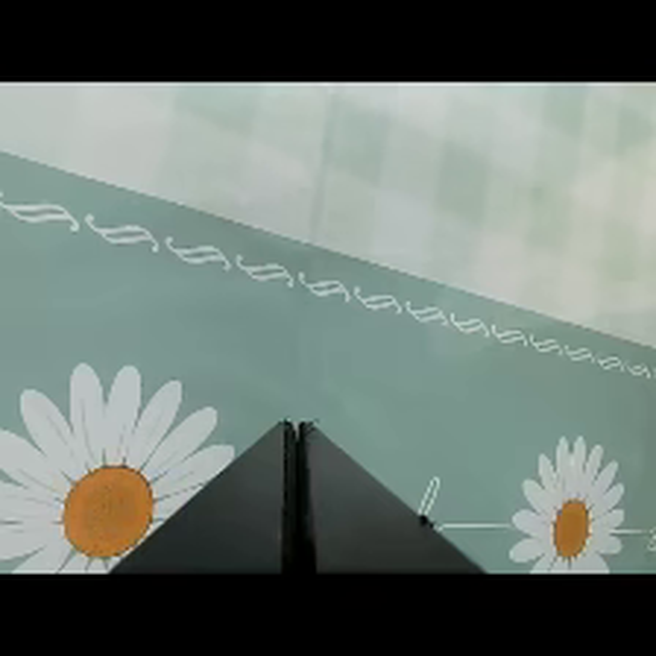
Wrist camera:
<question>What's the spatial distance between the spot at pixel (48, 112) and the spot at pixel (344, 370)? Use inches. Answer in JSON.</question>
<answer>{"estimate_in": 6.9}</answer>
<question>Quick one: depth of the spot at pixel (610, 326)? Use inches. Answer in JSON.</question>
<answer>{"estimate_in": 18.7}</answer>
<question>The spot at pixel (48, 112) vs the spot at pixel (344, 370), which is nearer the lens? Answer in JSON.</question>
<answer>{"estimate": "spot at pixel (48, 112)"}</answer>
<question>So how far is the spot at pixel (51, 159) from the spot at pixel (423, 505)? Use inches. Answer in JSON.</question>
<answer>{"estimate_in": 10.0}</answer>
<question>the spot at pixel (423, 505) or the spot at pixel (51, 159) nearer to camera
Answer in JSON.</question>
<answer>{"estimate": "spot at pixel (51, 159)"}</answer>
